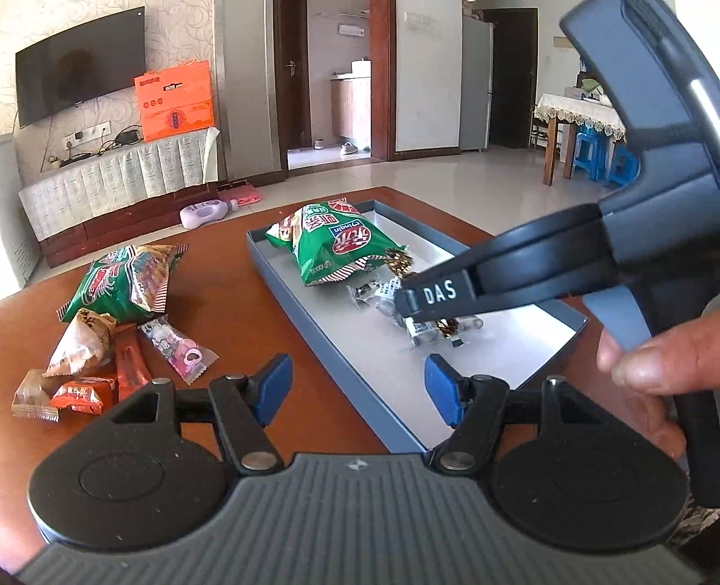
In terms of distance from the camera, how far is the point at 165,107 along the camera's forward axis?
1.37 m

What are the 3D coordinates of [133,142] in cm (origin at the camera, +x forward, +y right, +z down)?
(157.0, -137.1, -83.1)

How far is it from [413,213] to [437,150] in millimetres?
2865

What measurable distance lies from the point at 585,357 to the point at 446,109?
3206mm

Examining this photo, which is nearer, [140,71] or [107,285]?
[107,285]

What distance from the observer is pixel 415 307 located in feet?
0.40

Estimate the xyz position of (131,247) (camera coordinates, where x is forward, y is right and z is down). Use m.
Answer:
(0.296, -0.242, -0.034)

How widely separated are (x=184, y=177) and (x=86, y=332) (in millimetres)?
1688

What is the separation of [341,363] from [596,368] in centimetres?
21.6

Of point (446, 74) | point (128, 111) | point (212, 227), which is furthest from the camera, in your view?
point (446, 74)

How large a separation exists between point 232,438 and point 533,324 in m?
0.26

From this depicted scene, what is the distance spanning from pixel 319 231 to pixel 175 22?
223.6cm

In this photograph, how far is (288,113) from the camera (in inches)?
130.72

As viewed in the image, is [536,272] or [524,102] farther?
[524,102]

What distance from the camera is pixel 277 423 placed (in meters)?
0.20

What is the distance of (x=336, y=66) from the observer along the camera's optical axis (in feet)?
10.79

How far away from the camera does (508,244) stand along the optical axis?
8.5cm

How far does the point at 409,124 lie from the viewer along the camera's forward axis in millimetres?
2738

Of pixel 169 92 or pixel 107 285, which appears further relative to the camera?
pixel 169 92

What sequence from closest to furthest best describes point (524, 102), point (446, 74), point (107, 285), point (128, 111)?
point (107, 285) < point (128, 111) < point (446, 74) < point (524, 102)

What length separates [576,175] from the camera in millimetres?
2845

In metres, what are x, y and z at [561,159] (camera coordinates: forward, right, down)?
(3.097, 2.290, -1.357)

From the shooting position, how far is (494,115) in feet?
13.08
